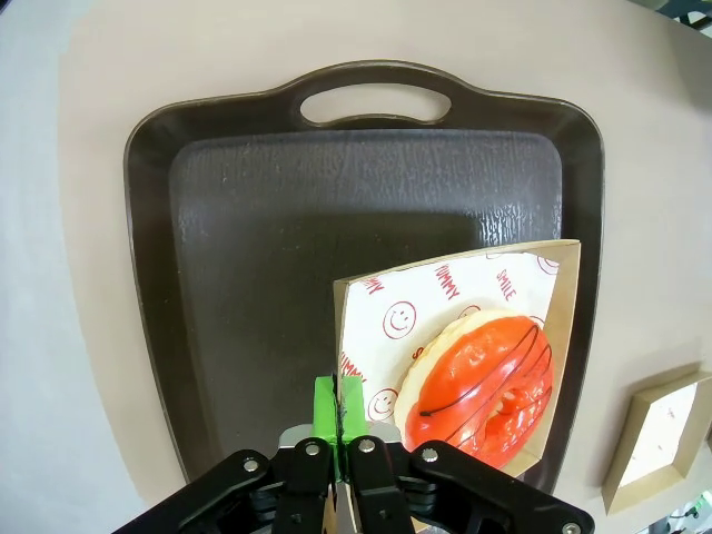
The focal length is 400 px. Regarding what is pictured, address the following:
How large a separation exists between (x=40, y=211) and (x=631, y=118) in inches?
17.21

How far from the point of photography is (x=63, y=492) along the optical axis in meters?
0.278

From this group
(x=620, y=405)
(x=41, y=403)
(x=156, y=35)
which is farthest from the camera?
(x=620, y=405)

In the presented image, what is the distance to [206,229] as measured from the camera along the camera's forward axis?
0.764ft

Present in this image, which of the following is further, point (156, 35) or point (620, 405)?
point (620, 405)

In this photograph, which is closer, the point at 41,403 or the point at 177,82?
the point at 177,82

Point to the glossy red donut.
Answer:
(485,384)

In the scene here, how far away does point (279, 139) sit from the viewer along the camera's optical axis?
22.5 cm

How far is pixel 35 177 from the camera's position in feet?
0.707

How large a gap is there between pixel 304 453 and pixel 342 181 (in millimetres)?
169

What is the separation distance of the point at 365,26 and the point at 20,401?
1.322 feet

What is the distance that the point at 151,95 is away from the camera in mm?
213

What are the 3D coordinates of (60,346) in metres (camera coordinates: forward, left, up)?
(0.246, 0.224, -0.057)

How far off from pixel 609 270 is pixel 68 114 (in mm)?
403

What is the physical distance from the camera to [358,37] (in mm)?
215

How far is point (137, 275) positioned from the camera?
209 millimetres

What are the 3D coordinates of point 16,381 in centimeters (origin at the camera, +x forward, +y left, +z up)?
(24.9, 29.2, -9.4)

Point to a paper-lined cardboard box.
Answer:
(445, 296)

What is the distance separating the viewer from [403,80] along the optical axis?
196mm
